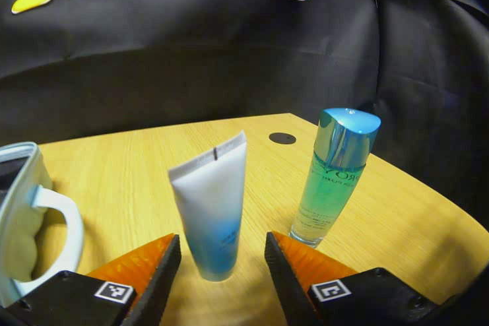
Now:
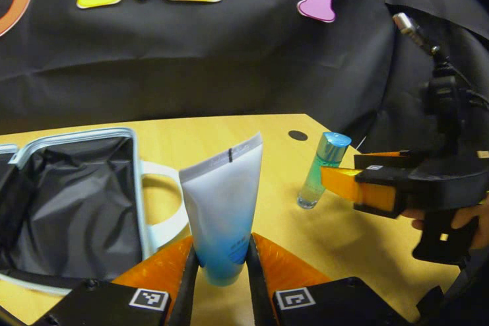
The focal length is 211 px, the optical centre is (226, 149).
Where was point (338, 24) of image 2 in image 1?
[313, 5]
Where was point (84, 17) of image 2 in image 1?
[17, 22]
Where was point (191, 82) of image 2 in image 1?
[134, 82]
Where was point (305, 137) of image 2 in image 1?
[292, 139]
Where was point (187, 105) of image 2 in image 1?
[133, 113]
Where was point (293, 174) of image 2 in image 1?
[281, 196]
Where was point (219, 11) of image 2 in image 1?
out of view
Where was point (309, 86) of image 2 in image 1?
[289, 77]
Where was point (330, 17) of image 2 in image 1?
out of view
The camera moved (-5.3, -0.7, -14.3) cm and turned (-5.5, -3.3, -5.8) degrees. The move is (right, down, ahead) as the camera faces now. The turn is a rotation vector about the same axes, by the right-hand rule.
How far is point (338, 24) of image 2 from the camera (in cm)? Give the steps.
Same point in image 1: (313, 5)
Lens distortion: too large to triangulate
Depth ≈ 49.1 cm
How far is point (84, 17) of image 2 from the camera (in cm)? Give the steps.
Same point in image 1: (17, 22)
Lens distortion: too large to triangulate
Depth ≈ 31.1 cm
